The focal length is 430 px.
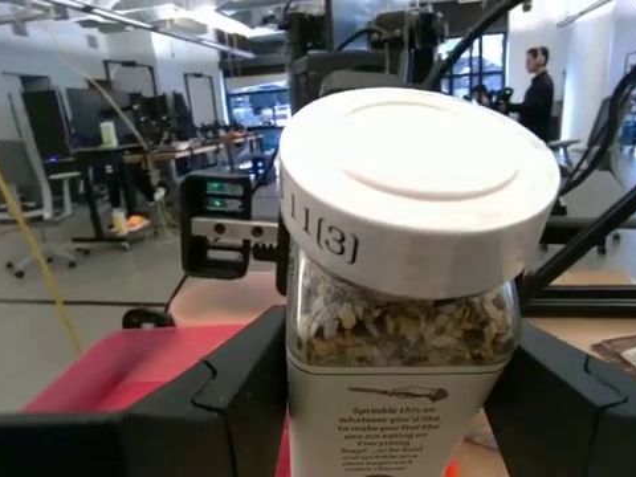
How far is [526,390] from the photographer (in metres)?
0.074

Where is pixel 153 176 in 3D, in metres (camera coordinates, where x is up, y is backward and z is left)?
(0.607, -4.312, 1.624)

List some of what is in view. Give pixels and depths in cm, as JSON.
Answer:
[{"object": "spice jar", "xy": [403, 270], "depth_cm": 6.4}]

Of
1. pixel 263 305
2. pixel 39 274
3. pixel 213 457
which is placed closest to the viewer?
pixel 213 457

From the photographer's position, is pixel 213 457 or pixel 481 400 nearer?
pixel 213 457

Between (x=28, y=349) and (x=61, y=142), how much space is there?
2.066m

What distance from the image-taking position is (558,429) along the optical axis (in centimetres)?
6.5

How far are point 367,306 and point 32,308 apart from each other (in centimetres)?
343.4

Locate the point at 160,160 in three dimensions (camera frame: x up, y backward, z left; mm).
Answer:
(761, -4292, 1539)

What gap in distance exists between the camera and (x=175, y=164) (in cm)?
461.3

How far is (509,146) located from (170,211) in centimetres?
477.4

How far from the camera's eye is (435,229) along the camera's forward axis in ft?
0.196

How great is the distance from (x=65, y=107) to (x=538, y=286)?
4.208m

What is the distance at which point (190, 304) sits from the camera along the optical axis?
59.9 centimetres

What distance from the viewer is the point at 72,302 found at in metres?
2.984

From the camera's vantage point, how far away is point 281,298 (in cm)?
62.3

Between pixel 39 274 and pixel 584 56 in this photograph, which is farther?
pixel 584 56

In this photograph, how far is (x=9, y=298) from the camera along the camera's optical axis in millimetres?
3107
